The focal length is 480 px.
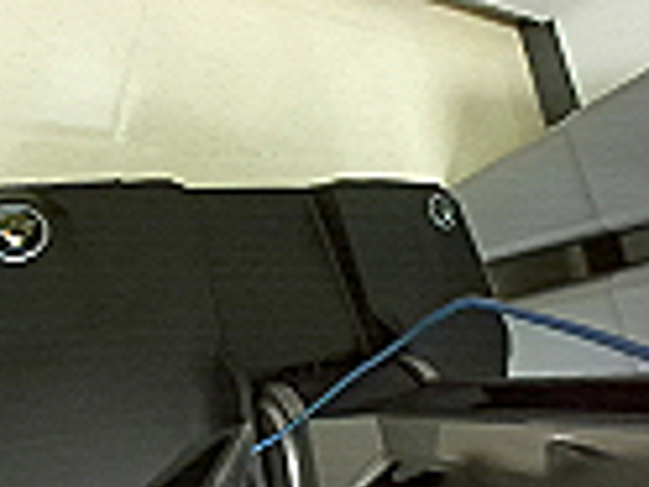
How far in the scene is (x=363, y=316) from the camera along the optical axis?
585mm

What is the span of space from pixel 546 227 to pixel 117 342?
0.80 m

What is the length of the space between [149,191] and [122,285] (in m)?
0.10

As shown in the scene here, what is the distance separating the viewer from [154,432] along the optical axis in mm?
426

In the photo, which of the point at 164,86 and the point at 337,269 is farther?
the point at 164,86

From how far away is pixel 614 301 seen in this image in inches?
33.82

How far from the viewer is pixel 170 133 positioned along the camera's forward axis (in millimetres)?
847

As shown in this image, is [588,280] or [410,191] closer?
[410,191]

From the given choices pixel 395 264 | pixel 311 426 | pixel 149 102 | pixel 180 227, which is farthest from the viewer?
pixel 149 102

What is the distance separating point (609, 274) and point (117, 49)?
0.98 m

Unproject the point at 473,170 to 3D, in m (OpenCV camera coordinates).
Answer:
(0.386, -0.190, 1.234)

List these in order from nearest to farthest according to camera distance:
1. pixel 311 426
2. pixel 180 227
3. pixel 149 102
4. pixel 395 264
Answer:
pixel 311 426, pixel 180 227, pixel 395 264, pixel 149 102

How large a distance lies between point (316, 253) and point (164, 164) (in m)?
0.37

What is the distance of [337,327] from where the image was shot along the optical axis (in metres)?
0.58

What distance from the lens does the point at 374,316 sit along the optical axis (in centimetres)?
57.9

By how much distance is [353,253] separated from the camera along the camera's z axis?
601 millimetres

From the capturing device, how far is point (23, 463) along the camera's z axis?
38.5 centimetres

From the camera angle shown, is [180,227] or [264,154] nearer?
[180,227]

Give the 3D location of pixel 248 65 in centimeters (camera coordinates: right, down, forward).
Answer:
(-15.5, -36.4, 96.9)

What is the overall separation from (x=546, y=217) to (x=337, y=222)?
0.51 meters

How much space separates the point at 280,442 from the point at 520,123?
1282 millimetres

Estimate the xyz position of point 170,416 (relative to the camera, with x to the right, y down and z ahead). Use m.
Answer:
(-0.142, 0.159, 0.433)

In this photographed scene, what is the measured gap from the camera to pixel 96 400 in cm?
41.9
